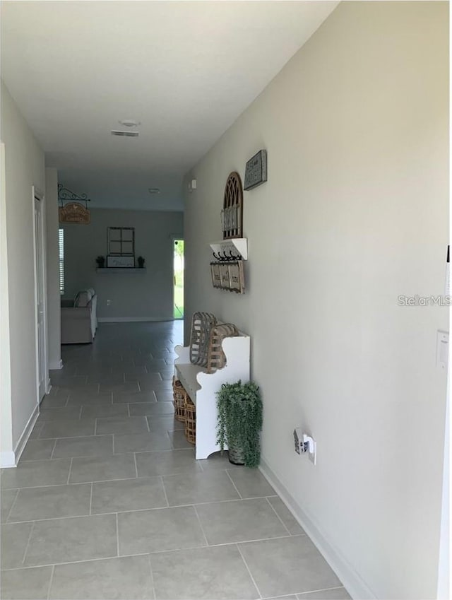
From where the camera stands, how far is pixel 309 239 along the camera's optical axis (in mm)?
2477

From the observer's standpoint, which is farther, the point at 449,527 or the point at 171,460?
the point at 171,460

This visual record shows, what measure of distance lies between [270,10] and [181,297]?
9618 mm

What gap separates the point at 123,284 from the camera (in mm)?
11023

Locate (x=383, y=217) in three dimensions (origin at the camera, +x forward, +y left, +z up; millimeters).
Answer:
(1795, -590, 309)

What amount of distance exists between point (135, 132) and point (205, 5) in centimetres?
218

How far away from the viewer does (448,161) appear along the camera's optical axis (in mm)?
1438

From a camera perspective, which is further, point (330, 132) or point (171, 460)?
point (171, 460)

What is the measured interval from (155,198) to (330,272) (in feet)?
22.4

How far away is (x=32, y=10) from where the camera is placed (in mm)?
2199

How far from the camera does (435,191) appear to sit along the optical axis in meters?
1.50

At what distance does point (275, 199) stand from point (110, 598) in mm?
2244

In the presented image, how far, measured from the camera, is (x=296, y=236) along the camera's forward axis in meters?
2.65

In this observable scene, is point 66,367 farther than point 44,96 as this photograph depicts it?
Yes

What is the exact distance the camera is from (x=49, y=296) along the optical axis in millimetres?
6051

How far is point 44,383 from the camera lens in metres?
4.98

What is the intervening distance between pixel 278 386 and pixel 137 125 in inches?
96.8

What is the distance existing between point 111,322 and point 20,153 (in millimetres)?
7535

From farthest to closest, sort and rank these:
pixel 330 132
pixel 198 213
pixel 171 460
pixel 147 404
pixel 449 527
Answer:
pixel 198 213 > pixel 147 404 > pixel 171 460 > pixel 330 132 > pixel 449 527

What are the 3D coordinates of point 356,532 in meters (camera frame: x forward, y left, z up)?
(2.03, -0.55, -0.98)

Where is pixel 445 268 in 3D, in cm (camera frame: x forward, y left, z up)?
(147, -67, 9)

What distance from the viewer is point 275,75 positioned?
2920 millimetres

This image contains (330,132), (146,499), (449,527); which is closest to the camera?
(449,527)
